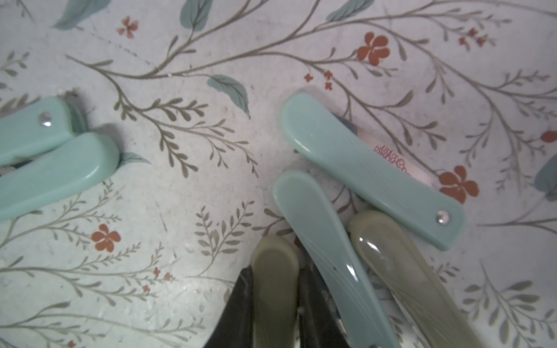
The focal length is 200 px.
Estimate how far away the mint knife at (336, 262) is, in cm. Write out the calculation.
Physical span ≈ 1.9 cm
Edge pixels: (319, 272), (356, 253)
Span in pixels = √((356 − 319)² + (272 − 253)²) = 42 px
Depth = focal length × physical span / span in pixels = 200 × 1.9 / 42 = 9.0 cm
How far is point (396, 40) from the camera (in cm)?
9.8
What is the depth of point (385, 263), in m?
0.092
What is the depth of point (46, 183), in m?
0.094
